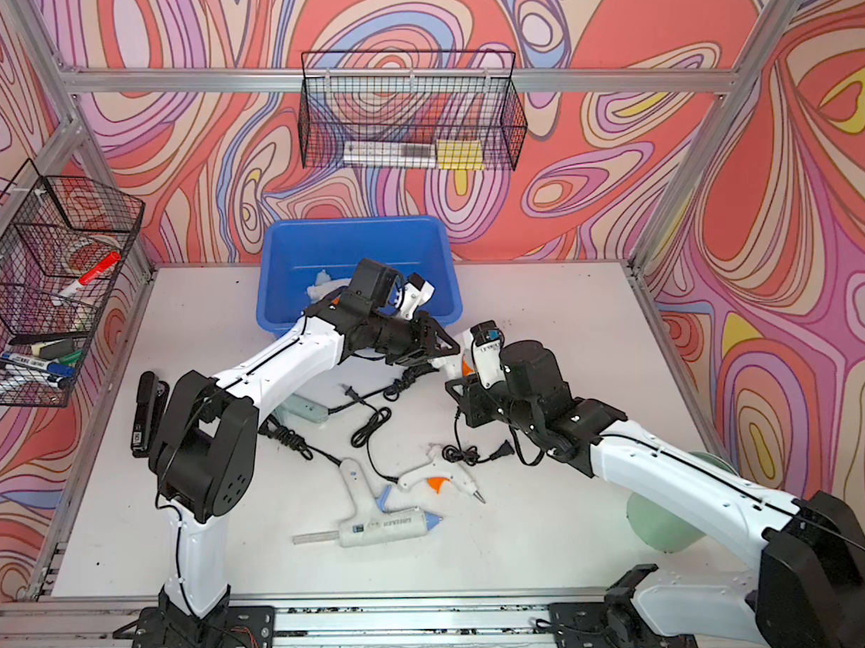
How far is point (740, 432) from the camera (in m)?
0.941
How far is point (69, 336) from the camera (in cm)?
75.1
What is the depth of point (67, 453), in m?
0.960
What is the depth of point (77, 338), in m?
0.759
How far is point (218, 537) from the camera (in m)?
0.582
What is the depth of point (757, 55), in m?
0.870
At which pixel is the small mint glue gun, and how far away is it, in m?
(323, 279), 1.163 m
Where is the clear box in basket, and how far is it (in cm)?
(357, 153), 83.8 cm
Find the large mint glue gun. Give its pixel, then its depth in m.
(305, 407), 0.960 m
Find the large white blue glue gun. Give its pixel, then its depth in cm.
(373, 523), 81.0 cm
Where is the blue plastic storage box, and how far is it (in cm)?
(301, 249), 116.5 cm
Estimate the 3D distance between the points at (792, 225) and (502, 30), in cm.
56.3
